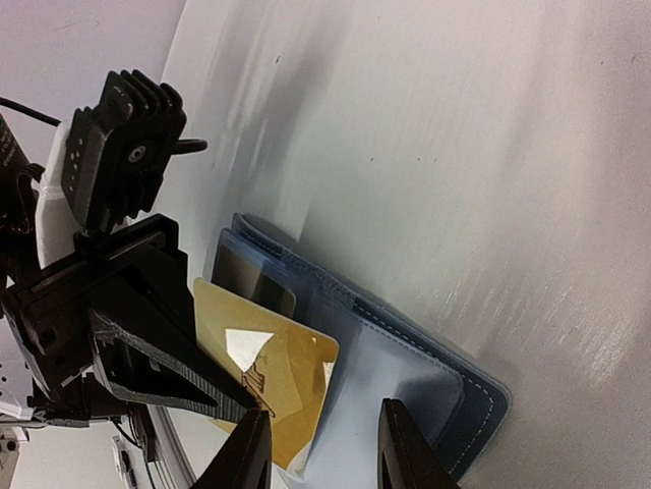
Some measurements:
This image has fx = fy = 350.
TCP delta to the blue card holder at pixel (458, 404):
0.038 m right; 0.014 m up; 0.007 m back
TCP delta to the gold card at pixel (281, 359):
0.011 m left; 0.004 m up; 0.024 m forward
